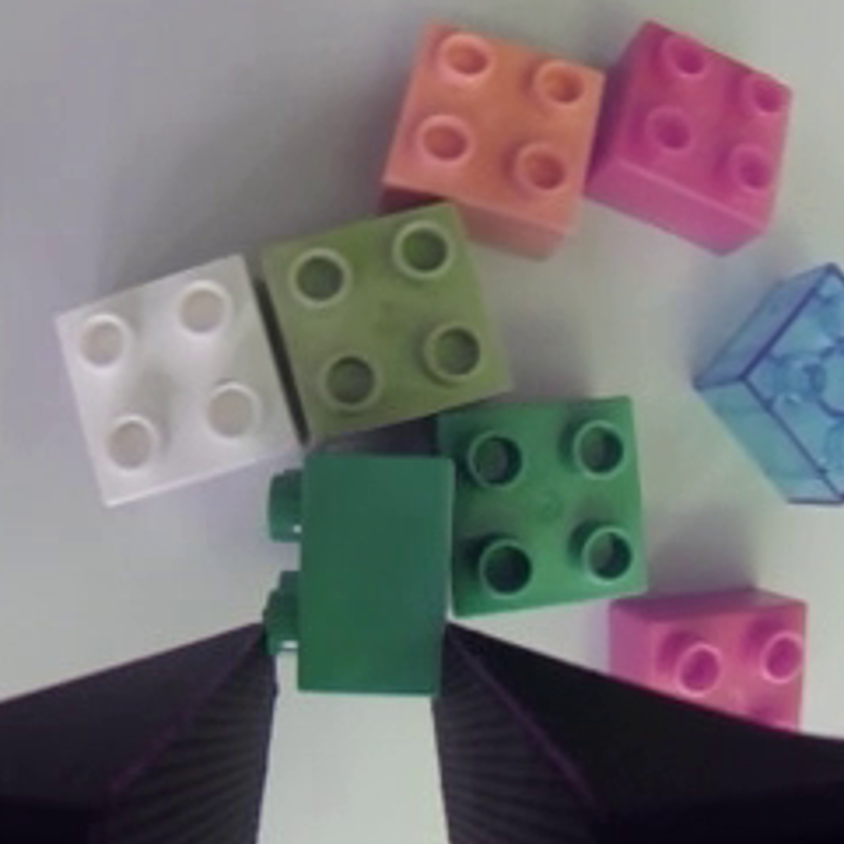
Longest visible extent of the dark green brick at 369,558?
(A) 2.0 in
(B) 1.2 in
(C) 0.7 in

B

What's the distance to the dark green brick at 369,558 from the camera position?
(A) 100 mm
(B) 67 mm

A

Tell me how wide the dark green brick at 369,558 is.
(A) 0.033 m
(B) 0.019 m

B

